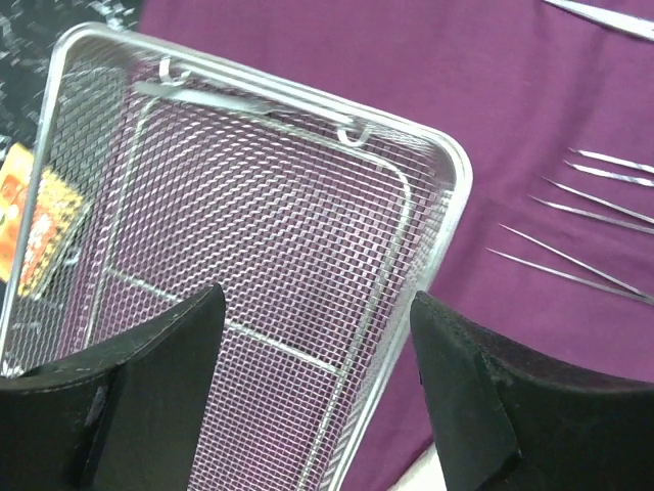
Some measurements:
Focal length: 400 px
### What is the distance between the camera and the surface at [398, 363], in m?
I'd say 0.283 metres.

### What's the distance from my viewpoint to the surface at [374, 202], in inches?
Its depth is about 10.7 inches.

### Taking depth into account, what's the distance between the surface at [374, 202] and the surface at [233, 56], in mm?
Approximately 143 millimetres.

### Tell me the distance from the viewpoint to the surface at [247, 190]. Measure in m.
It's 0.290 metres away.

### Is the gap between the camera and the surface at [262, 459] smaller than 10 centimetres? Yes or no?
No.

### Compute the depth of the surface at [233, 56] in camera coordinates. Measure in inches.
Maybe 11.0 inches.

